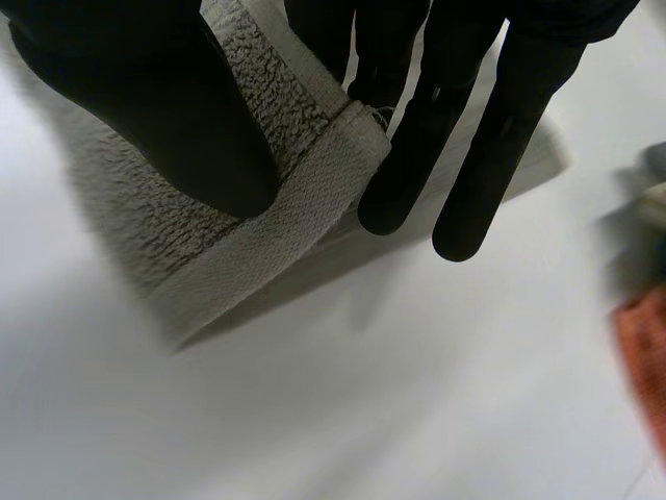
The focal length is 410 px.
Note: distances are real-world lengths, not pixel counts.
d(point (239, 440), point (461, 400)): 4.6 in
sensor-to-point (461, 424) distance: 8.6 in
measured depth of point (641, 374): 9.7 in
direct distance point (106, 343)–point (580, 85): 15.8 in
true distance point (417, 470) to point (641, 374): 6.0 in
